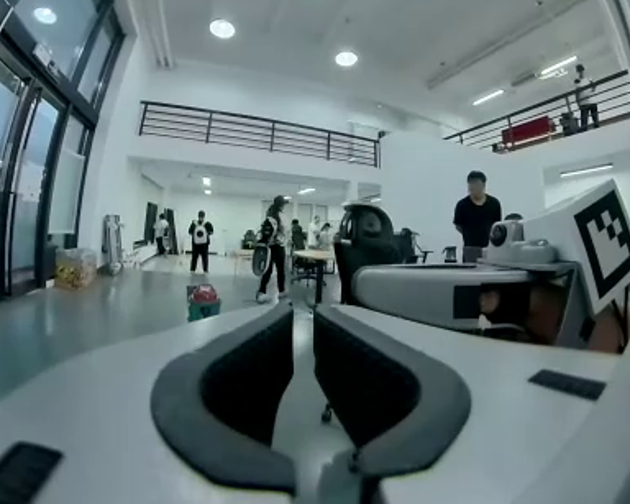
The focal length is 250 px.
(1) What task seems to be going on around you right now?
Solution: No clear task is under way, as your gripper is empty and people are just standing around the room.
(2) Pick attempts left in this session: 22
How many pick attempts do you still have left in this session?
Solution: 22 pick attempts
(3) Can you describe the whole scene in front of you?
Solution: You are looking past your gripper's two dark fingers into a large, bright room with white walls and a shiny floor. Several people are standing around, including a man in a black top on the right and someone on the railed upper level. There are tall windows on the left and tables and chairs further back.
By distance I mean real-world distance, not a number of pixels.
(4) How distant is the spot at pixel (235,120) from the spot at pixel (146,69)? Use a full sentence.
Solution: The spot at pixel (146,69) and the spot at pixel (235,120) sit about 8.1 ft from each other.
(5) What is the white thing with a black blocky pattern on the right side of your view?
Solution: A square marker board
